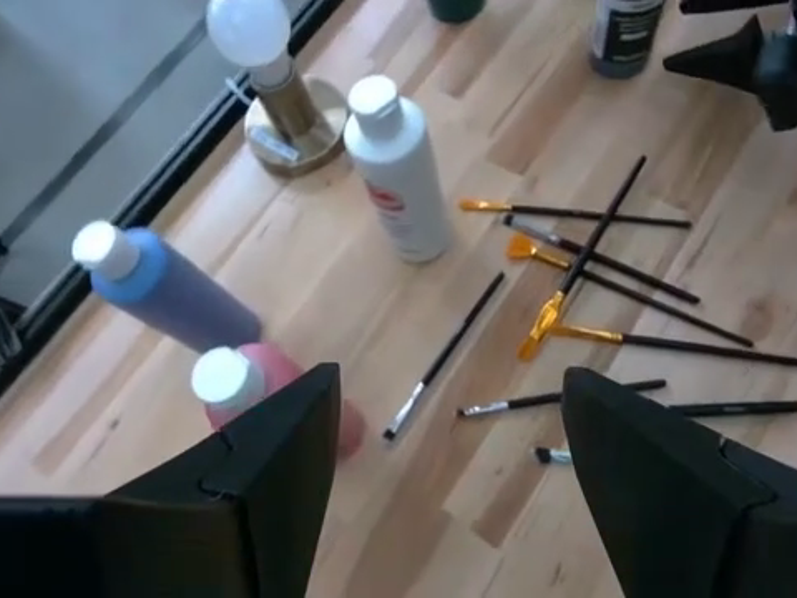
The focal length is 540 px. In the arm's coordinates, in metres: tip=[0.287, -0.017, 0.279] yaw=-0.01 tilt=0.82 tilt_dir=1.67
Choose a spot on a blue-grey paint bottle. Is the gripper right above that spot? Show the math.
Blue-grey paint bottle: at (623, 39)
Where the gripper would land: (466, 519)
Gap right in the image ≈ 0.143 m
Gap up in the image ≈ 0.340 m
Image right, in the arm's axes = (cos(yaw), sin(yaw)) = (cos(-0.01), sin(-0.01)) = (1.000, -0.010)
Image up, in the arm's axes = (-sin(yaw), cos(yaw)) = (0.010, 1.000)
Move = gap right × image right + gap up × image up = 0.143 × (1.000, -0.010) + 0.340 × (0.010, 1.000) = (0.146, 0.339) m
New position = tip + move = (0.287, -0.017) + (0.146, 0.339) = (0.433, 0.322) m
Length of the move = √(0.146² + 0.339²) = 0.369 m
Lined up (within 0.02 m)? 0.369 ≥ 0.02, so no
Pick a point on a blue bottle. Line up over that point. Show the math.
Blue bottle: at (148, 279)
Where the gripper would land: (466, 519)
Gap right in the image ≈ -0.174 m
Gap up in the image ≈ 0.119 m
Image right, in the arm's axes = (cos(yaw), sin(yaw)) = (cos(-0.01), sin(-0.01)) = (1.000, -0.010)
Image up, in the arm's axes = (-sin(yaw), cos(yaw)) = (0.010, 1.000)
Move = gap right × image right + gap up × image up = -0.174 × (1.000, -0.010) + 0.119 × (0.010, 1.000) = (-0.173, 0.121) m
New position = tip + move = (0.287, -0.017) + (-0.173, 0.121) = (0.114, 0.104) m
Length of the move = √((-0.173)² + 0.121²) = 0.211 m
Lined up before moving (within 0.02 m)? 0.211 ≥ 0.02, so no
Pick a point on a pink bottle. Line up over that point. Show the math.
Pink bottle: at (239, 374)
Where the gripper would land: (466, 519)
Gap right in the image ≈ -0.097 m
Gap up in the image ≈ 0.049 m
Image right, in the arm's axes = (cos(yaw), sin(yaw)) = (cos(-0.01), sin(-0.01)) = (1.000, -0.010)
Image up, in the arm's axes = (-sin(yaw), cos(yaw)) = (0.010, 1.000)
Move = gap right × image right + gap up × image up = -0.097 × (1.000, -0.010) + 0.049 × (0.010, 1.000) = (-0.097, 0.050) m
New position = tip + move = (0.287, -0.017) + (-0.097, 0.050) = (0.190, 0.033) m
Length of the move = √((-0.097)² + 0.050²) = 0.109 m
Lined up before moving (within 0.02 m)? 0.109 ≥ 0.02, so no
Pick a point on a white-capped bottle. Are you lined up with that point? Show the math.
White-capped bottle: at (387, 138)
Where the gripper would land: (466, 519)
Gap right in the image ≈ -0.032 m
Gap up in the image ≈ 0.188 m
Image right, in the arm's axes = (cos(yaw), sin(yaw)) = (cos(-0.01), sin(-0.01)) = (1.000, -0.010)
Image up, in the arm's axes = (-sin(yaw), cos(yaw)) = (0.010, 1.000)
Move = gap right × image right + gap up × image up = -0.032 × (1.000, -0.010) + 0.188 × (0.010, 1.000) = (-0.030, 0.188) m
New position = tip + move = (0.287, -0.017) + (-0.030, 0.188) = (0.257, 0.171) m
Length of the move = √((-0.030)² + 0.188²) = 0.190 m
Lined up (within 0.02 m)? 0.190 ≥ 0.02, so no
